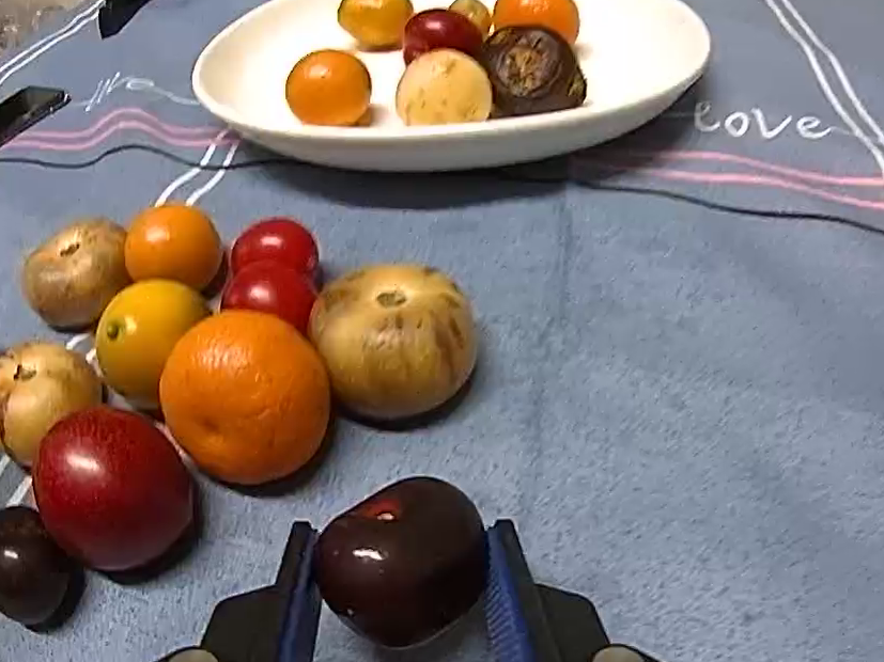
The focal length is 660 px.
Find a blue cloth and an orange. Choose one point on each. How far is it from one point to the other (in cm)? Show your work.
Blue cloth: pixel (769, 515), depth ≈ 14.3 cm
Orange: pixel (246, 398), depth ≈ 14.8 cm
Difference across the image ≈ 13.0 cm
Depth difference = 14.8 - 14.3 = 0.5 cm
Distance = √(difference across the image² + depth difference²) = √(13.0² + 0.5²) = 13.0 cm
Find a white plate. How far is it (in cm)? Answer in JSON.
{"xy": [644, 47], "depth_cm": 29.4}
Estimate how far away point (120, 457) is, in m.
0.14
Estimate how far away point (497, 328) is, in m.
0.20
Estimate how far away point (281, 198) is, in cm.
26.0
